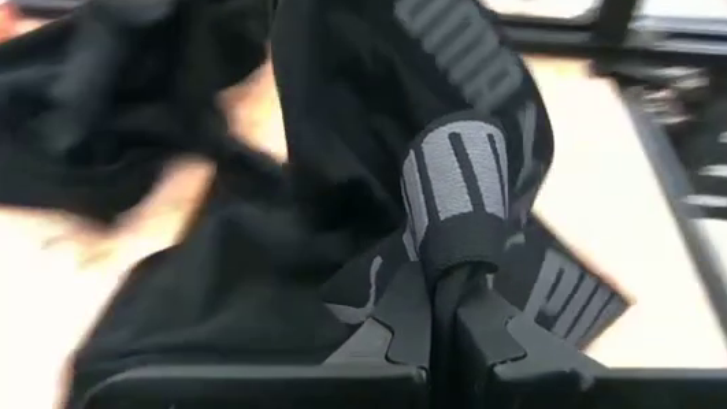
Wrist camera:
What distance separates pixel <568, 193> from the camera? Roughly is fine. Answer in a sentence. Relative to the camera, pixel <568, 193> sits at a depth of 11 inches.
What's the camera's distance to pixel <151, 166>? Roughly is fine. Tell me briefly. The picture puts pixel <151, 166> at a depth of 12 inches.
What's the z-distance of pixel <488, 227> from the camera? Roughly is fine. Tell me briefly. The distance from the camera to pixel <488, 227> is 4 inches.
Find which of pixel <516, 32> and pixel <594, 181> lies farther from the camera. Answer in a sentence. Of pixel <516, 32> and pixel <594, 181>, the one farther from the camera is pixel <516, 32>.
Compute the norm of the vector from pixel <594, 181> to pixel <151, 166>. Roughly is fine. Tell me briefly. Pixel <594, 181> and pixel <151, 166> are 12 inches apart.
